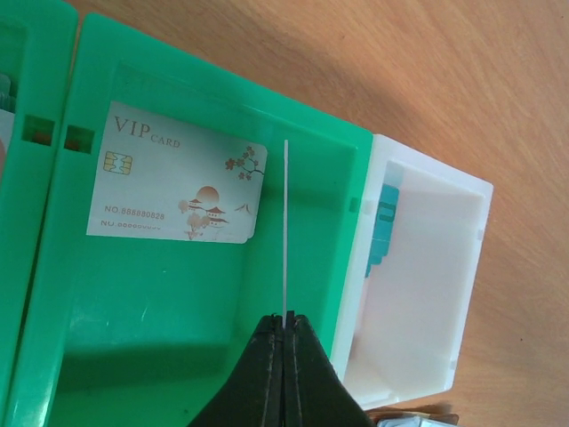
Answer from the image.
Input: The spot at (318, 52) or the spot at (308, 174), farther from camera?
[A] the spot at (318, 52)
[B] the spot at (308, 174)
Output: [A] the spot at (318, 52)
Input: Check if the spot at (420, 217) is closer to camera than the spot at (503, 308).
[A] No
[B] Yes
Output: [B] Yes
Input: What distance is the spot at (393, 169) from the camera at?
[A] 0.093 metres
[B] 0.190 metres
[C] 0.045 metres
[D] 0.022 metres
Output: [B] 0.190 metres
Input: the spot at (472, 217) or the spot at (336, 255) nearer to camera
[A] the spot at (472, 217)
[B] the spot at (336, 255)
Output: [B] the spot at (336, 255)
